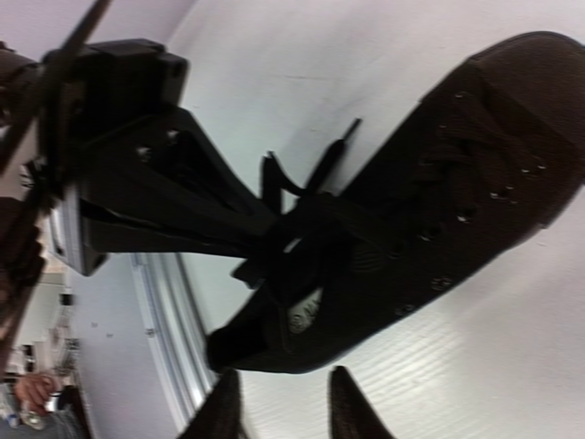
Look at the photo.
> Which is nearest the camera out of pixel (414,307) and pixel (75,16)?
pixel (414,307)
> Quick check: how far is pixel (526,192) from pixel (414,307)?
6.6 cm
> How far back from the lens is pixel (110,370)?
40.8 cm
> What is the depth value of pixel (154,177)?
10.3 cm
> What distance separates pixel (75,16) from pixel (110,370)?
58.3 cm
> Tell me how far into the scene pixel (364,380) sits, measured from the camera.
17.1 cm
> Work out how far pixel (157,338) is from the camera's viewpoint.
30.4 cm
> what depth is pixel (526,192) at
9.6 cm
